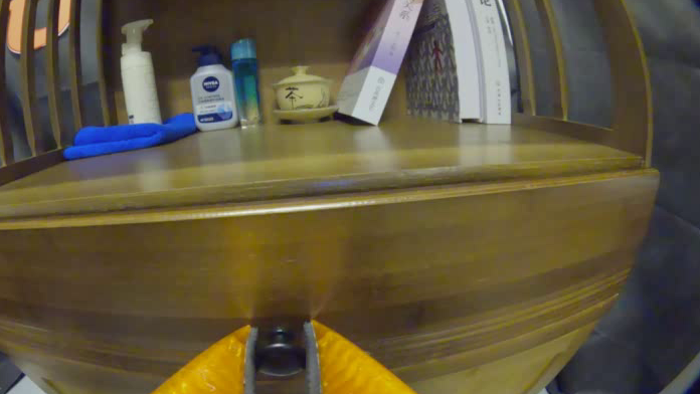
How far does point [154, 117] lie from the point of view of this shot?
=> 35.7 cm
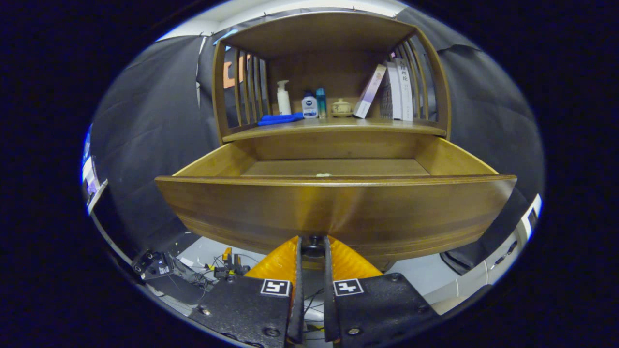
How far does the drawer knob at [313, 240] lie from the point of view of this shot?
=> 13.3 cm
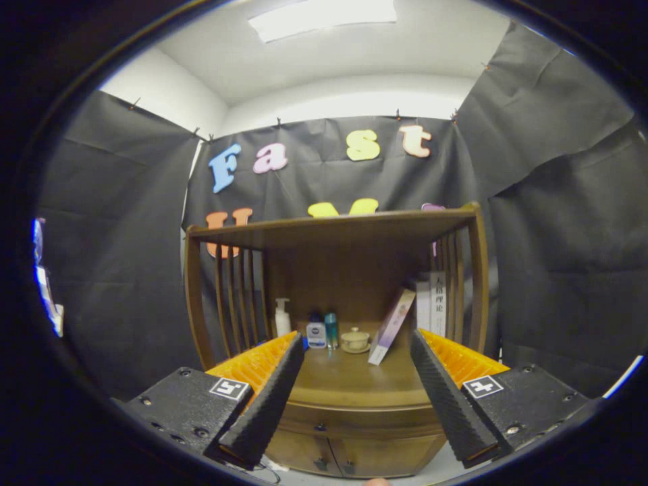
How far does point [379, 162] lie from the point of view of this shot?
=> 111.3 cm
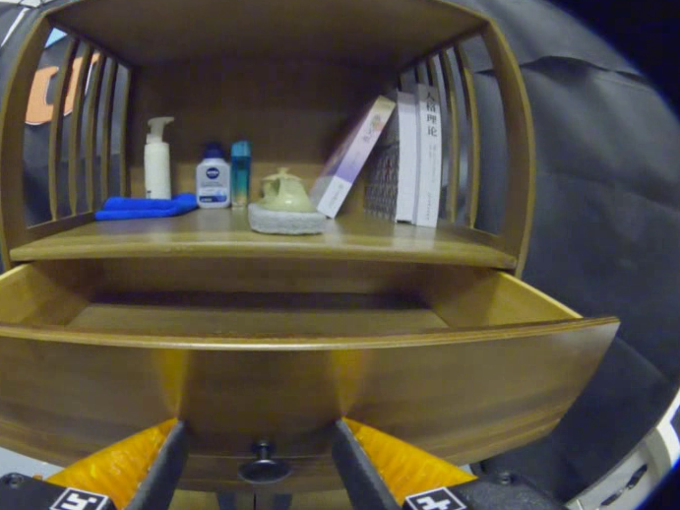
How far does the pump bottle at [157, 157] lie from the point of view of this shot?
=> 45.5 cm
